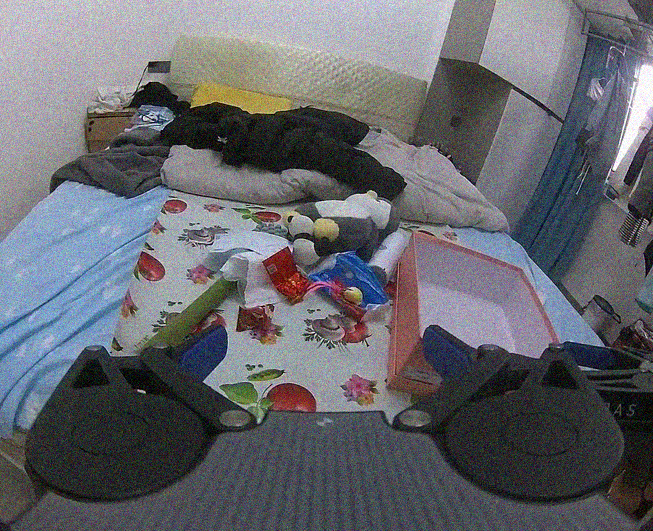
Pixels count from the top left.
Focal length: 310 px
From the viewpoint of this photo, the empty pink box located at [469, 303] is 67 centimeters away.
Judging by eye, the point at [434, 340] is 12 centimeters from the camera.
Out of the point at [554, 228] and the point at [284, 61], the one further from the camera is the point at [554, 228].
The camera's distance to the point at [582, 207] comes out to 174 centimeters.
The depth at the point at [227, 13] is 147 centimeters.
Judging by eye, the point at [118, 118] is 136 centimeters from the camera.
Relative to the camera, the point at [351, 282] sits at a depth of 58 centimeters.
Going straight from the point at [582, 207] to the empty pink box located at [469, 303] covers 202 centimeters.
